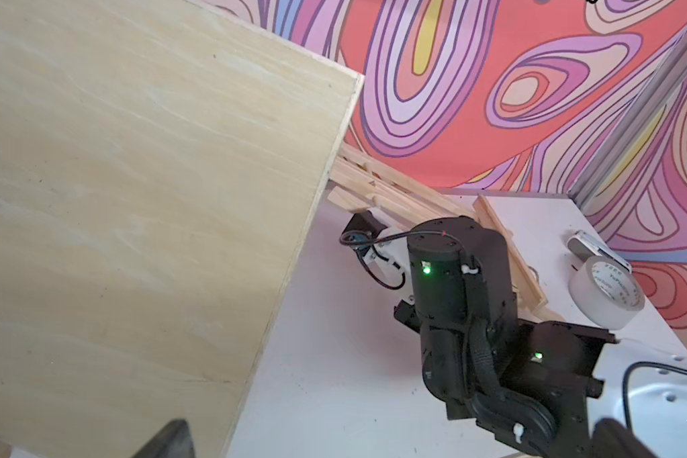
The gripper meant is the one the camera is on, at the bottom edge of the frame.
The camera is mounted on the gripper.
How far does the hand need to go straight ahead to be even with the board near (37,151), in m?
0.178
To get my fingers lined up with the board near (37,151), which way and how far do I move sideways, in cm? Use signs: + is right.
-20.4
